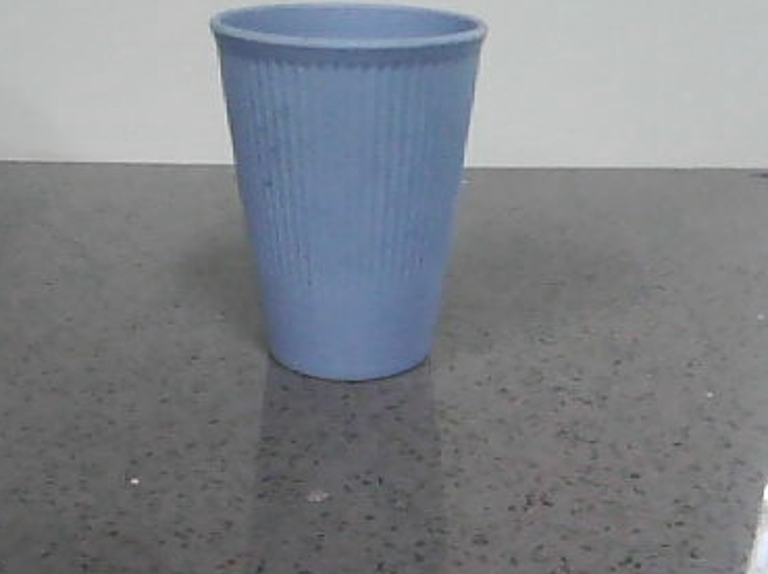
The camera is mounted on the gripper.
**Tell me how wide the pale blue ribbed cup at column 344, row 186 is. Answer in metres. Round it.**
0.07

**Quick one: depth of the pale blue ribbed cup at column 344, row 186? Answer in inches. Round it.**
11

